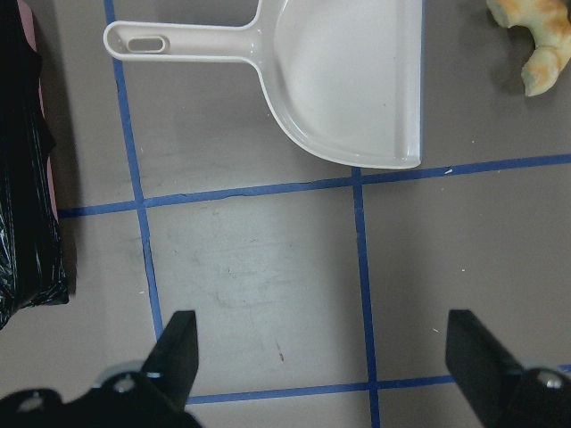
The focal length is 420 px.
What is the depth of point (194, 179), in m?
0.453
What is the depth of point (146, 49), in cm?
36.1
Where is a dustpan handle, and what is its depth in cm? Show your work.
Pixel: (129, 40)
Edges: (103, 40), (259, 43)
Span in the image = √((259 − 103)² + (43 − 40)²) = 156 px
Actual span ≈ 12.9 cm
Depth = focal length × actual span / span in the image = 420 × 12.9 / 156 = 34.7 cm
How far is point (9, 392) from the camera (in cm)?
49.7
